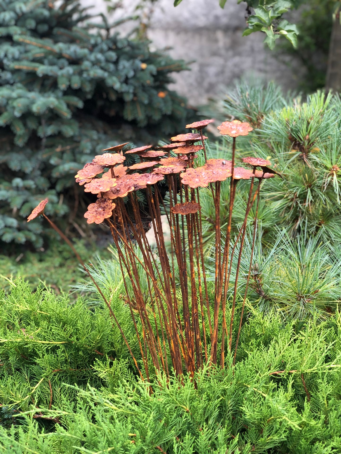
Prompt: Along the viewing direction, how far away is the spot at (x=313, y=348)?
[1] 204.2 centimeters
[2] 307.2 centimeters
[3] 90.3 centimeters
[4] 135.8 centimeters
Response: 4

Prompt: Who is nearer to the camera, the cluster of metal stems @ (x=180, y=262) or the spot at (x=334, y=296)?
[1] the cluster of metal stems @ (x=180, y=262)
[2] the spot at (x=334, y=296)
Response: 1

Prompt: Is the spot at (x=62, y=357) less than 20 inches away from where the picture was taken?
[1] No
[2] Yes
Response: 1

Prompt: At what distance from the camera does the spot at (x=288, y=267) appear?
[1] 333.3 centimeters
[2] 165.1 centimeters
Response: 2

